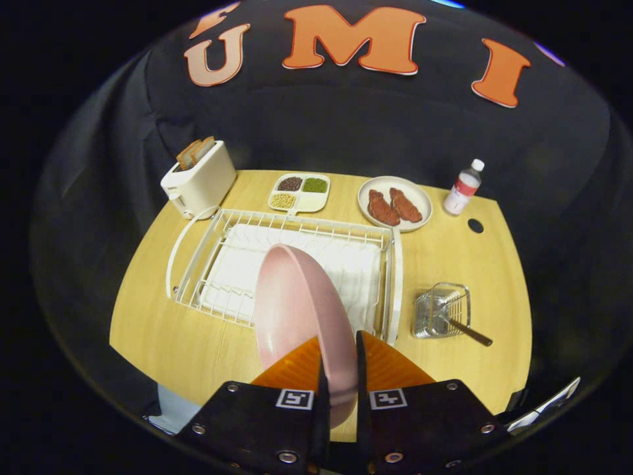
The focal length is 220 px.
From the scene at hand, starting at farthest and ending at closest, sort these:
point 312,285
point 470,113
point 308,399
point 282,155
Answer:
point 282,155 > point 470,113 > point 312,285 > point 308,399

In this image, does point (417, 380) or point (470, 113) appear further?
point (470, 113)

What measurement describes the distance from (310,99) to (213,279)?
0.57 m

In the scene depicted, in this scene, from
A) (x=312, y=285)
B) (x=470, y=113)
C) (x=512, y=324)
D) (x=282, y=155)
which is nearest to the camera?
(x=312, y=285)

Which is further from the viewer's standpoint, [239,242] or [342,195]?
[342,195]

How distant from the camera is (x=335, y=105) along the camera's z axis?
0.48 m

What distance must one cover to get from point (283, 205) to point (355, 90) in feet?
1.30

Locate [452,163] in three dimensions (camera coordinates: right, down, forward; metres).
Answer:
(0.396, -0.260, 0.517)

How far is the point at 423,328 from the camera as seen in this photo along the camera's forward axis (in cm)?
28.5

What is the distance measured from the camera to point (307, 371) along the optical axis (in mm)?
88

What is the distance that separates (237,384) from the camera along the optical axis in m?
0.07

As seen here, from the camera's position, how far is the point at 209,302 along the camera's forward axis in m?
0.39

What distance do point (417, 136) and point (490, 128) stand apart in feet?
0.74

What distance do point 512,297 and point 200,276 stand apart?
2.318 feet

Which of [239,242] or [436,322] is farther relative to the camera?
[239,242]

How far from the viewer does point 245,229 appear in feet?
1.59

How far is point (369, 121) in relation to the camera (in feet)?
1.64

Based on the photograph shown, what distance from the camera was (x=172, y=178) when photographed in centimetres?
41.5

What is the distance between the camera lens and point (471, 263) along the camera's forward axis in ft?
1.30

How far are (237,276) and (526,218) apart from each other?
97.4cm

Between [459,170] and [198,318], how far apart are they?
0.81 meters

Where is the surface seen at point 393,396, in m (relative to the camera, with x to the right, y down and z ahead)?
(0.027, 0.071, 0.058)

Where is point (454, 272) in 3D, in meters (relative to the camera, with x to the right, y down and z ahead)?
(0.293, 0.085, 0.389)
